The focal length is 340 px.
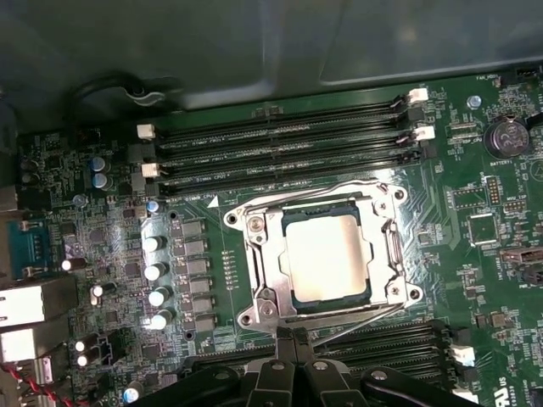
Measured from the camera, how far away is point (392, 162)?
0.187 metres

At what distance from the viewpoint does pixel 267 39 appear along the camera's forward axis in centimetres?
13.4

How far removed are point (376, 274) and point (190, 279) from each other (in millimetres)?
99

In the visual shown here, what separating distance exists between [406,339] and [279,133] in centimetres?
13.3

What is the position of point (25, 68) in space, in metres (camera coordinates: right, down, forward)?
(-0.096, -0.055, 0.130)

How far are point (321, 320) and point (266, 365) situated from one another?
80mm

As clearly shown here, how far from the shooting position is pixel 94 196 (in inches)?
7.29

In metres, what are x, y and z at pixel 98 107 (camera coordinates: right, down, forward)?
(-0.088, -0.051, 0.169)

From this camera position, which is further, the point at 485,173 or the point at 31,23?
the point at 485,173

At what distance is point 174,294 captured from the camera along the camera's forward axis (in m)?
0.183

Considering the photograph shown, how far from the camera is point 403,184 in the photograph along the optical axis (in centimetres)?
18.9

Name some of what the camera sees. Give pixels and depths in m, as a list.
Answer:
- cpu cover (264, 254): 0.180 m

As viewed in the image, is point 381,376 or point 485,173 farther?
point 485,173

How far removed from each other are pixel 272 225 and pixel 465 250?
4.34 inches

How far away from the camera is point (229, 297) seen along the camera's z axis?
0.184m

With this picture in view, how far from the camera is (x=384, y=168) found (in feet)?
0.617

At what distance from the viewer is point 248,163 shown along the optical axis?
7.33 inches
